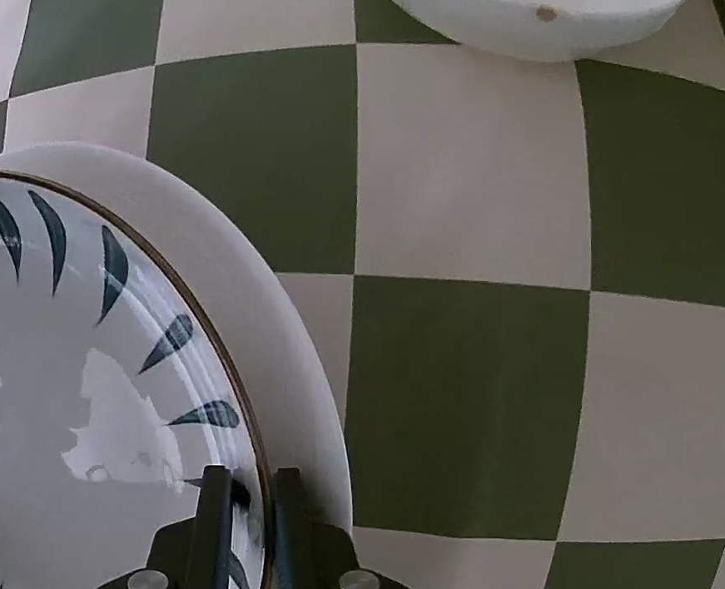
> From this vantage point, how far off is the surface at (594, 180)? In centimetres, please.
around 15.1 cm
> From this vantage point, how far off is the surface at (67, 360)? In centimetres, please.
around 14.0 cm
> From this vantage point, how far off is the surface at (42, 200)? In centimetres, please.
around 12.0 cm
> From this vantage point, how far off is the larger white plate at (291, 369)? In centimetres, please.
around 11.2 cm
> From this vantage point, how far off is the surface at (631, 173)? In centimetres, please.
around 15.0 cm
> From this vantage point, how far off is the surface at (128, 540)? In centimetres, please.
around 13.6 cm
